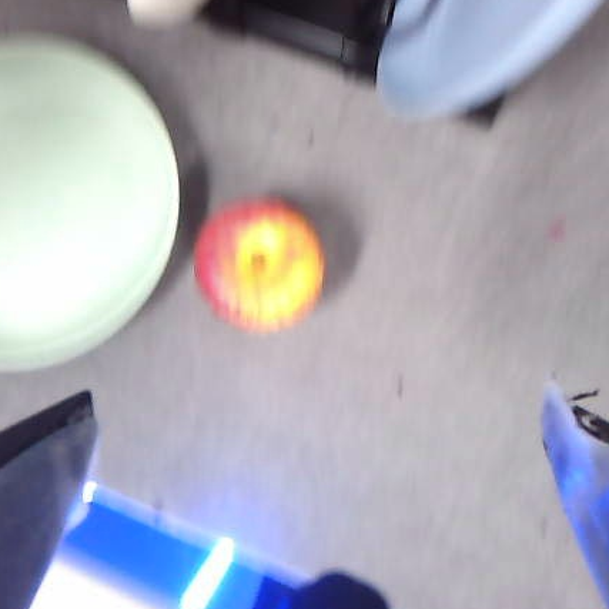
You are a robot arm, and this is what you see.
**Question:** How is the apple positioned relative to the camera? Give its x, y, z in centimeters, where the axes are x forward, y right, z up.
**Answer:** 33.6, -3.5, 1.1

